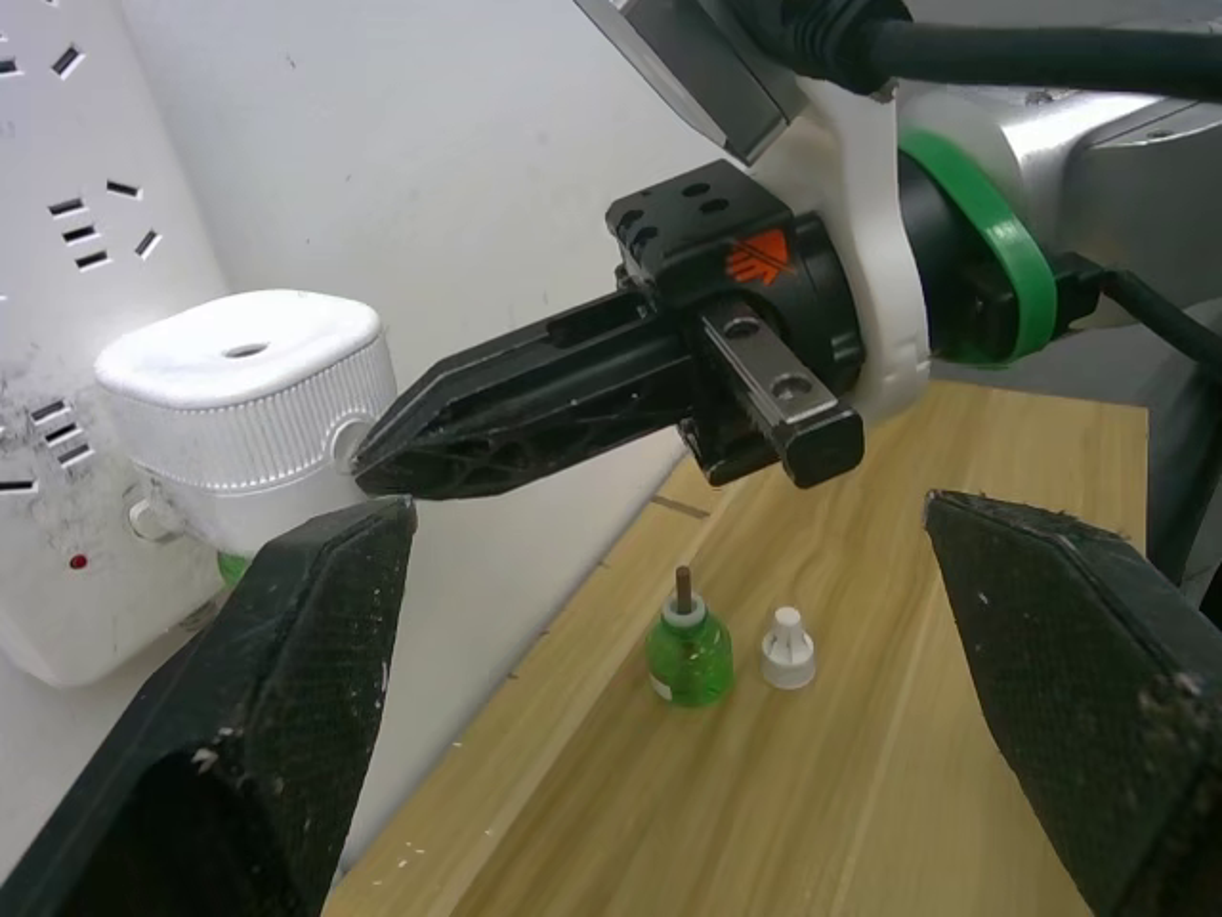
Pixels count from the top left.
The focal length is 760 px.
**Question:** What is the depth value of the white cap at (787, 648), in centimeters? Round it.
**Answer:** ~39 centimeters

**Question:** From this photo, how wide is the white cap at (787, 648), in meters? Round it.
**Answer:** ~0.03 meters

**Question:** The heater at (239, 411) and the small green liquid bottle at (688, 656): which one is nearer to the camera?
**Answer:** the heater

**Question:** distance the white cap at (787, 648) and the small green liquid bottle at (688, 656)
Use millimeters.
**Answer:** ~51 millimeters

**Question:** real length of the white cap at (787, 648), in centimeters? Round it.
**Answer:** ~4 centimeters

